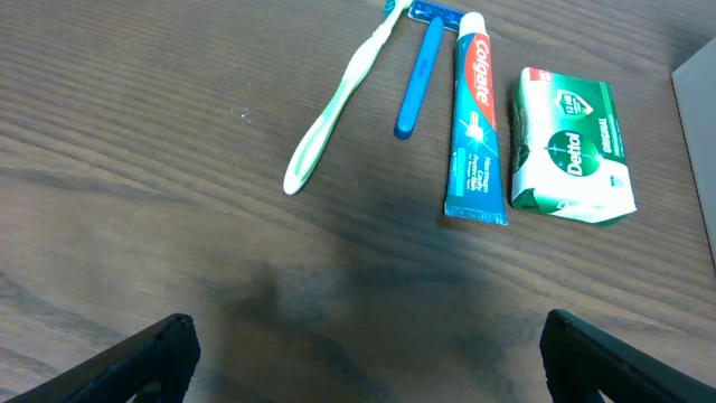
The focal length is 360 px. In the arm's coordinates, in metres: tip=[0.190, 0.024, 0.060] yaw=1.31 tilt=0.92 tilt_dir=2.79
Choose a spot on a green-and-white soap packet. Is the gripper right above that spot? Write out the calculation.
Green-and-white soap packet: at (571, 146)
Going straight down, the gripper lands at: (339, 352)
Error right in the image ≈ 0.115 m
Error up in the image ≈ 0.099 m
Image right, in the arm's axes = (cos(yaw), sin(yaw)) = (cos(1.31), sin(1.31)) = (0.258, 0.966)
Image up, in the arm's axes = (-sin(yaw), cos(yaw)) = (-0.966, 0.258)
Move = error right · image right + error up · image up = 0.115 · (0.258, 0.966) + 0.099 · (-0.966, 0.258) = (-0.066, 0.137) m
Target = tip + move = (0.190, 0.024) + (-0.066, 0.137) = (0.124, 0.161) m
Distance to move = √((-0.066)² + 0.137²) = 0.152 m
Lined up (within 0.02 m)? 0.152 ≥ 0.02, so no
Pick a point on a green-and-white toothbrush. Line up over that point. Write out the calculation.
Green-and-white toothbrush: at (335, 106)
Going straight down, the gripper lands at: (339, 352)
Error right in the image ≈ -0.007 m
Error up in the image ≈ 0.128 m
Image right, in the arm's axes = (cos(yaw), sin(yaw)) = (cos(1.31), sin(1.31)) = (0.258, 0.966)
Image up, in the arm's axes = (-sin(yaw), cos(yaw)) = (-0.966, 0.258)
Move = error right · image right + error up · image up = -0.007 · (0.258, 0.966) + 0.128 · (-0.966, 0.258) = (-0.125, 0.026) m
Target = tip + move = (0.190, 0.024) + (-0.125, 0.026) = (0.065, 0.050) m
Distance to move = √((-0.125)² + 0.026²) = 0.128 m
Lined up before the move (within 0.02 m)? 0.128 ≥ 0.02, so no
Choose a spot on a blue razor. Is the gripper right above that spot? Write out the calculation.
Blue razor: at (416, 77)
Going straight down, the gripper lands at: (339, 352)
Error right in the image ≈ 0.042 m
Error up in the image ≈ 0.157 m
Image right, in the arm's axes = (cos(yaw), sin(yaw)) = (cos(1.31), sin(1.31)) = (0.258, 0.966)
Image up, in the arm's axes = (-sin(yaw), cos(yaw)) = (-0.966, 0.258)
Move = error right · image right + error up · image up = 0.042 · (0.258, 0.966) + 0.157 · (-0.966, 0.258) = (-0.141, 0.081) m
Target = tip + move = (0.190, 0.024) + (-0.141, 0.081) = (0.049, 0.105) m
Distance to move = √((-0.141)² + 0.081²) = 0.163 m
Lined up (within 0.02 m)? 0.163 ≥ 0.02, so no
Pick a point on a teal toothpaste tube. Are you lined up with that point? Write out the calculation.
Teal toothpaste tube: at (477, 123)
Going straight down, the gripper lands at: (339, 352)
Error right in the image ≈ 0.071 m
Error up in the image ≈ 0.117 m
Image right, in the arm's axes = (cos(yaw), sin(yaw)) = (cos(1.31), sin(1.31)) = (0.258, 0.966)
Image up, in the arm's axes = (-sin(yaw), cos(yaw)) = (-0.966, 0.258)
Move = error right · image right + error up · image up = 0.071 · (0.258, 0.966) + 0.117 · (-0.966, 0.258) = (-0.095, 0.099) m
Target = tip + move = (0.190, 0.024) + (-0.095, 0.099) = (0.095, 0.123) m
Distance to move = √((-0.095)² + 0.099²) = 0.137 m
Lined up (within 0.02 m)? 0.137 ≥ 0.02, so no
